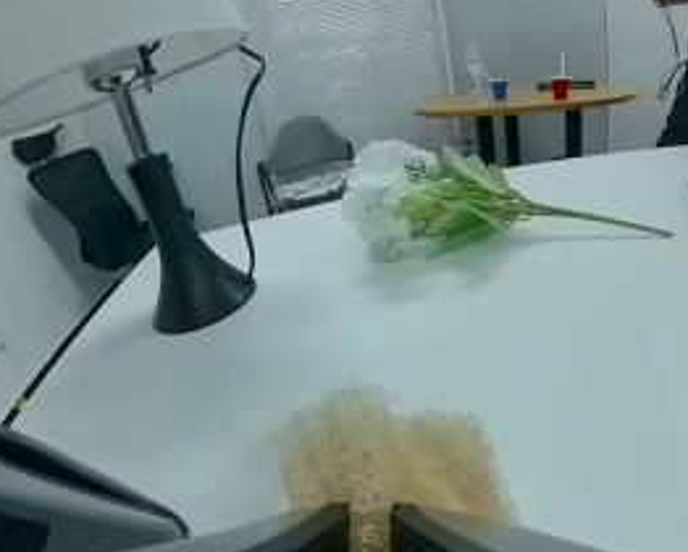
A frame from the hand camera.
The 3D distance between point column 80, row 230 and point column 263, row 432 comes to 7.0 ft.
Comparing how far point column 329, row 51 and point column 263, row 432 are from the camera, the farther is point column 329, row 51.
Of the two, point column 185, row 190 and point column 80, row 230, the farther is point column 185, row 190.
